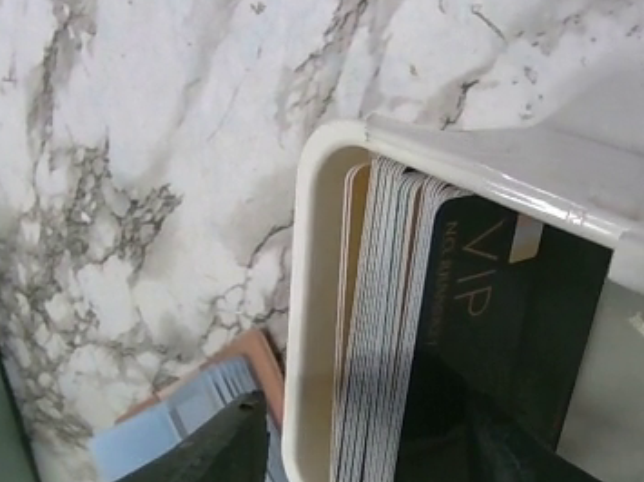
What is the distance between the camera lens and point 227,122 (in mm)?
262

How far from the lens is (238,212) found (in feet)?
0.884

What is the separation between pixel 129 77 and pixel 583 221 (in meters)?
0.242

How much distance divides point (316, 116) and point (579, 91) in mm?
89

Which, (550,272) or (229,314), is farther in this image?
(229,314)

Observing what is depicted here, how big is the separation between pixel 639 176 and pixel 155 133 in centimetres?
21.3

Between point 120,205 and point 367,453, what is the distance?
223 millimetres

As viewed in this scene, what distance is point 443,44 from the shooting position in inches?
7.33

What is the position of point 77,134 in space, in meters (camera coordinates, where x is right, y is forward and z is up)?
(-0.113, 0.351, 0.048)

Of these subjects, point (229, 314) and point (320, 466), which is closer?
point (320, 466)

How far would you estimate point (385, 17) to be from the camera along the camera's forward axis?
7.83 inches

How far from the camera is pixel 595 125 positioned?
159mm

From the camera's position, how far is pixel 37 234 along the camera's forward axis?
418 millimetres

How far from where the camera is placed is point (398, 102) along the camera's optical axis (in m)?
0.201

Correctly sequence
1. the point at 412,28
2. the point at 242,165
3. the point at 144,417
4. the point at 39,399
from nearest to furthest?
1. the point at 412,28
2. the point at 242,165
3. the point at 144,417
4. the point at 39,399

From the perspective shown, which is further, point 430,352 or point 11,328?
point 11,328

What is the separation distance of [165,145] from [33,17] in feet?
0.373

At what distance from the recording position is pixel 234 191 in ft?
0.879

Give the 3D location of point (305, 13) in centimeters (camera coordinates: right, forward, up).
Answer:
(-0.4, 22.1, 6.7)

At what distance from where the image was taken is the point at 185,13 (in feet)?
0.872

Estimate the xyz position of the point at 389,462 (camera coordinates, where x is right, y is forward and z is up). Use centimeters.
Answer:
(1.4, 14.0, -4.5)

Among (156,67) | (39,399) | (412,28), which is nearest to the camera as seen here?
(412,28)

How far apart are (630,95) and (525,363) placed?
6.3 cm
